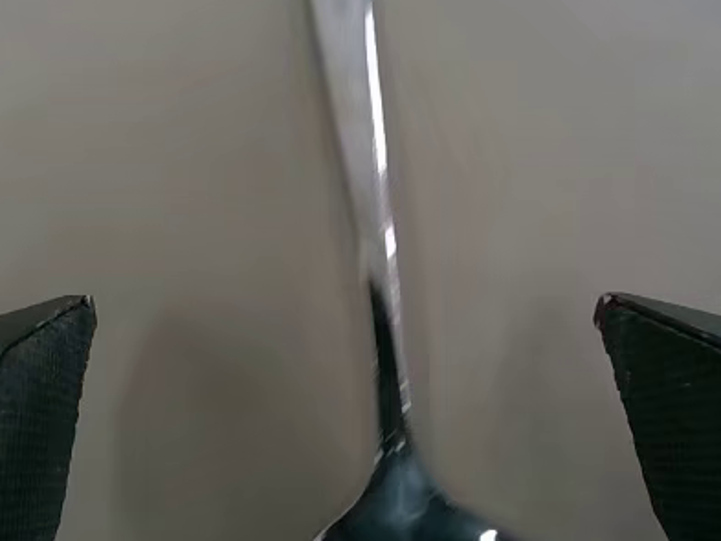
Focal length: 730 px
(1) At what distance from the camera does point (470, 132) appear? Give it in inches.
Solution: 5.4 inches
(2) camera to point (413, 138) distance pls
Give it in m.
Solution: 0.134 meters
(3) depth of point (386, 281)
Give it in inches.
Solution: 4.7 inches
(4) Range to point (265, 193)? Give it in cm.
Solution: 12.6 centimeters
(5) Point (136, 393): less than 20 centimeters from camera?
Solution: Yes
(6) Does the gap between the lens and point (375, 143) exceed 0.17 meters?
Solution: No
